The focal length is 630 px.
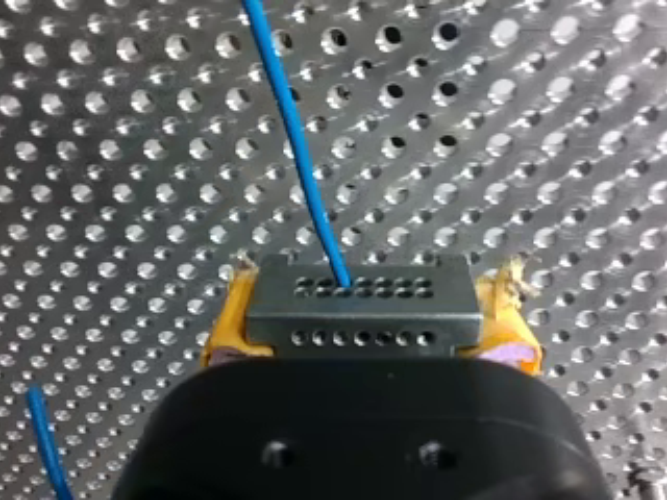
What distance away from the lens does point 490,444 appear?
2.95 inches

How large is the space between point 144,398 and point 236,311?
252mm

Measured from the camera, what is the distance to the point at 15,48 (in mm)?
263

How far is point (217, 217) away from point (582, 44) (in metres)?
0.165

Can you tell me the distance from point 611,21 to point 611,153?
0.157 feet

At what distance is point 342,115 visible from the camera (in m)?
0.250

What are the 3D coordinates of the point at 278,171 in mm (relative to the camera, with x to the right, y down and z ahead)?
(-24, -34, 272)

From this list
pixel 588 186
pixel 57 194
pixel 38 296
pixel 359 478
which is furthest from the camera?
pixel 38 296

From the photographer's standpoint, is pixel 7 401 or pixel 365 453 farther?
pixel 7 401

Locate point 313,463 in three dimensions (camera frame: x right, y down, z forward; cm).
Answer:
(-0.2, 2.5, 7.3)

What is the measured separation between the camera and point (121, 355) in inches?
13.52

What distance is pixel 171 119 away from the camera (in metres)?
0.267

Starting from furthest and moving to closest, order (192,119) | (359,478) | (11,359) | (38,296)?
1. (11,359)
2. (38,296)
3. (192,119)
4. (359,478)

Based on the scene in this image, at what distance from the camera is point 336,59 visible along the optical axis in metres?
0.239

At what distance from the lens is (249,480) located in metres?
0.071

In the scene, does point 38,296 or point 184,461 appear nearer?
point 184,461

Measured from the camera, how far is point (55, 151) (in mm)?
284

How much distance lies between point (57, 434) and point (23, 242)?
0.455 ft

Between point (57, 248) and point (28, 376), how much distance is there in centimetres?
10.0

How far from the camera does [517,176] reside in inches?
9.72

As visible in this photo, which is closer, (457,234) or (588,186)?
(588,186)

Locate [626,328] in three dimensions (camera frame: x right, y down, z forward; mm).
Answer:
(130, 35, 272)

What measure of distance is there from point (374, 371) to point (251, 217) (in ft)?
0.666
